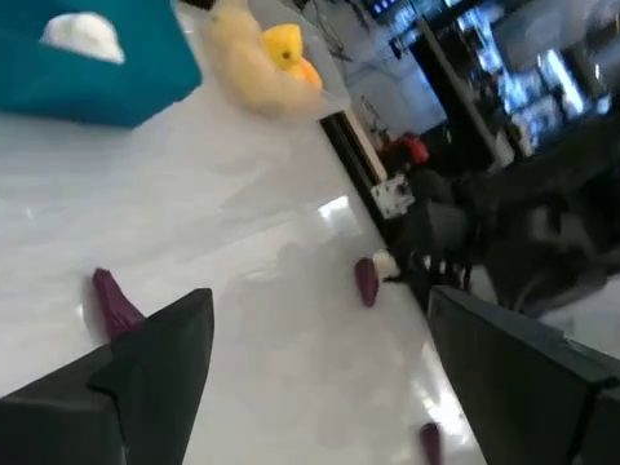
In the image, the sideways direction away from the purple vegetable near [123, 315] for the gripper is right.
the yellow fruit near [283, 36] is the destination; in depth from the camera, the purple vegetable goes farther
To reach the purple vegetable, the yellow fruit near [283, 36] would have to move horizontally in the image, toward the left.
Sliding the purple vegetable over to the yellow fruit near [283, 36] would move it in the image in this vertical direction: up.
